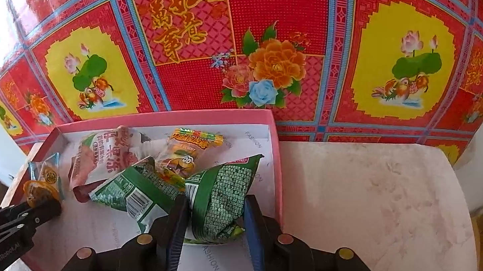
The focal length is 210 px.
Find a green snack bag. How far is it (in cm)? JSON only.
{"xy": [216, 192], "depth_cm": 11.3}
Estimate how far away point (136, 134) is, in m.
0.196
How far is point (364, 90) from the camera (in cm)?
12.9
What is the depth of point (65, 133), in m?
0.224
